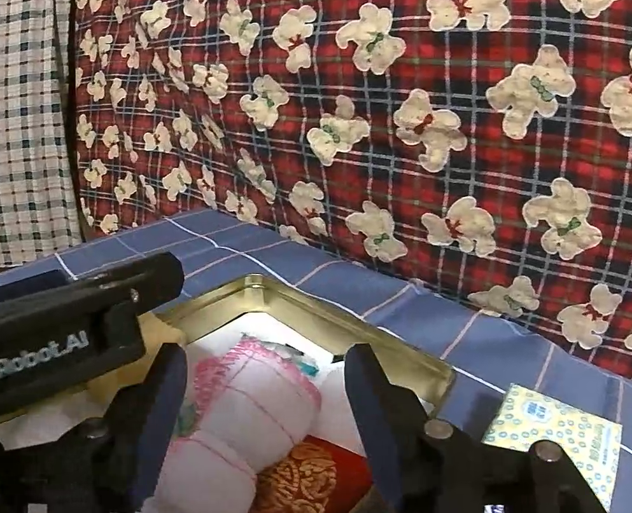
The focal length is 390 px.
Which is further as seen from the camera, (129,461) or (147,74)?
(147,74)

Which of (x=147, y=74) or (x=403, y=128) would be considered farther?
(x=147, y=74)

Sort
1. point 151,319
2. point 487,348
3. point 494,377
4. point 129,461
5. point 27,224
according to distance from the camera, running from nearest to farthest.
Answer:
point 129,461, point 151,319, point 494,377, point 487,348, point 27,224

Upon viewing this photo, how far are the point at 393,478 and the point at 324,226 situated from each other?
1.328 feet

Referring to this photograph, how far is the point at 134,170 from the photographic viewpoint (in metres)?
0.76

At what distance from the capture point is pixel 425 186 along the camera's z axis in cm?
35.9

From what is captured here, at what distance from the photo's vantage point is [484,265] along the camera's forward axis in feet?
1.17

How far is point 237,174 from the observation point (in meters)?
0.56

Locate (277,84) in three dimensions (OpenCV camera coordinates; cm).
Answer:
(-4.0, -19.8, 41.9)

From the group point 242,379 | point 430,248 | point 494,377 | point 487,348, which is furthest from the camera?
point 430,248

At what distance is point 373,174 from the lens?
388 millimetres

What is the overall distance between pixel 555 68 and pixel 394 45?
146 mm

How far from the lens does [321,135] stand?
1.349ft

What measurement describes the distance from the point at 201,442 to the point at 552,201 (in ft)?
1.03

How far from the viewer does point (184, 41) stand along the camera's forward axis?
481 mm

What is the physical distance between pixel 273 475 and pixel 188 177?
60.5 cm

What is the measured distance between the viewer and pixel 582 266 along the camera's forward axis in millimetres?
292

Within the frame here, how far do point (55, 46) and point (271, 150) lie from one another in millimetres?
701

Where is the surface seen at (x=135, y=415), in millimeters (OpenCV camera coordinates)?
(-41, 38, 80)

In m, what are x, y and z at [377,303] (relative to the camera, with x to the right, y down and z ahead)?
(0.063, 0.047, 0.390)

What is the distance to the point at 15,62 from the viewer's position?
63.5 centimetres

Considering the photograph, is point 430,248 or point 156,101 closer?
point 430,248

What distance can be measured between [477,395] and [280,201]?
0.34 meters
